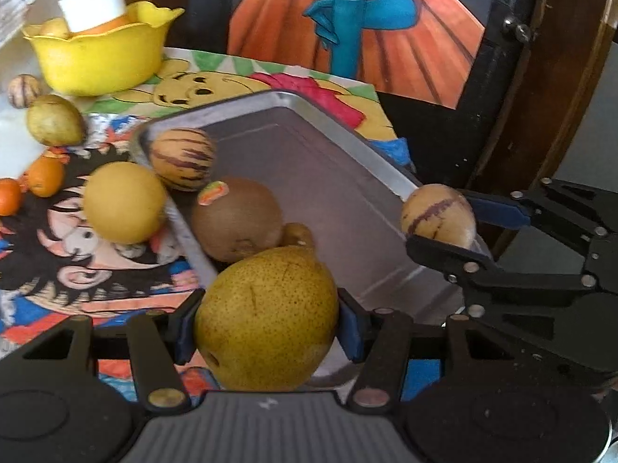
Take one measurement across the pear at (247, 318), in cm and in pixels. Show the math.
Actual span ≈ 5.1 cm
Opposite edges: (195, 318), (337, 318)
Span in the image = 337 − 195 = 142 px
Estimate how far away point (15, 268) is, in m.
0.20
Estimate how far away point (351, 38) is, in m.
0.70
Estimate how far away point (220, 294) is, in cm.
11.8
